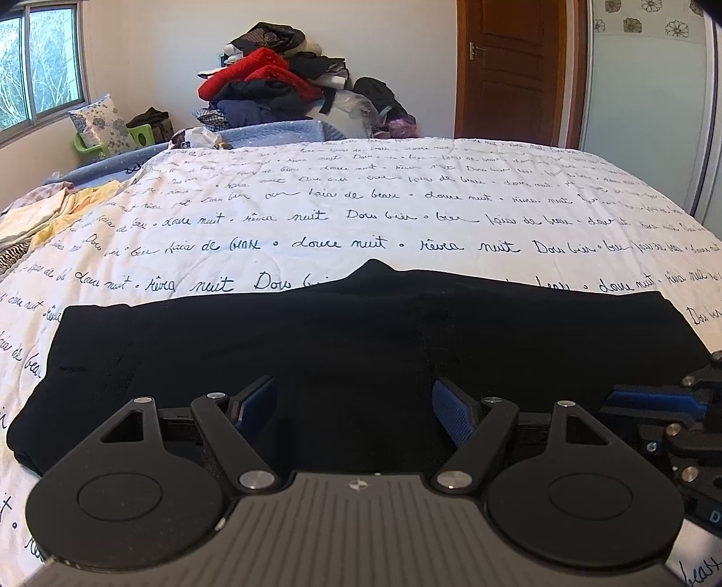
Input: How far from the camera would you say the point at (439, 442) is? Answer in centimetres.
Output: 15.1 cm.
Input: Where in the image can you see the black pants?
Output: (342, 343)
